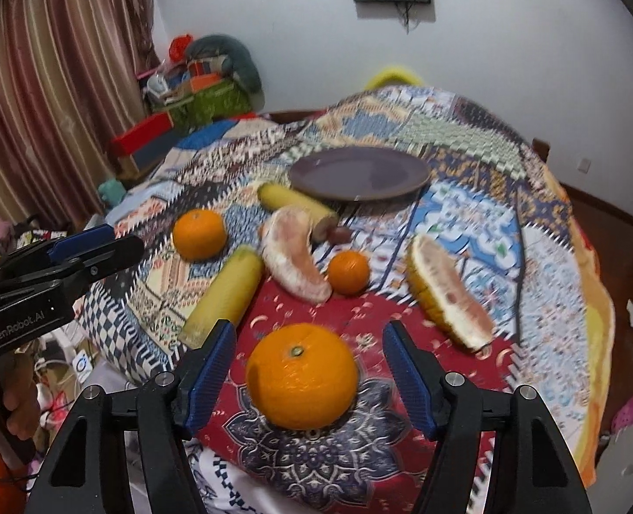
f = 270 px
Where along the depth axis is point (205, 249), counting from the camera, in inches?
10.6 inches

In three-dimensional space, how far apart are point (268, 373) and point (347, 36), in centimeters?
161.7 centimeters

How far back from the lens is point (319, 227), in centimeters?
27.3 centimeters

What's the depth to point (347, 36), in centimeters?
111.3 centimeters

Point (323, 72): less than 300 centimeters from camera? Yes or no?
Yes

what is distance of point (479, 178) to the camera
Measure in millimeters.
327 millimeters

